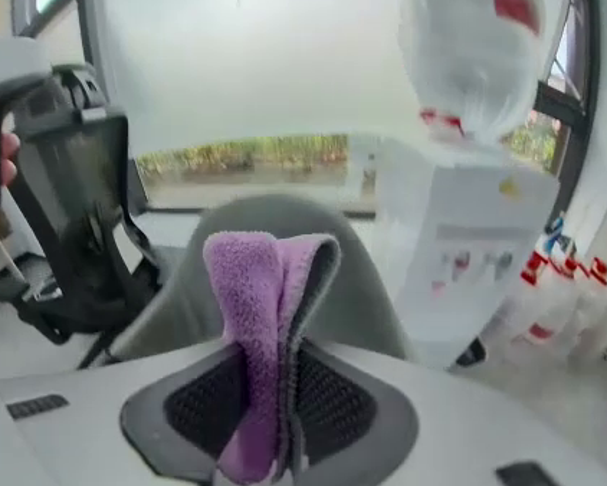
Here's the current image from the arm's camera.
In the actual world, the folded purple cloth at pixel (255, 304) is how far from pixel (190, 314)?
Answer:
~32.3 cm
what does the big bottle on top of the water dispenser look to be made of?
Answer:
It looks like clear plastic.
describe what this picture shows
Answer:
A gripper holds a purple and grey cloth over a white table, with a grey chair, a black office chair, a white water dispenser and a window behind it.
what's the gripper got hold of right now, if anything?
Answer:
It's holding a folded cloth, purple on one side and grey on the other.
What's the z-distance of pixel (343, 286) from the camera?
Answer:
~29.7 cm
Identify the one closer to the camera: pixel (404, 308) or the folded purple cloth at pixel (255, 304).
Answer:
the folded purple cloth at pixel (255, 304)
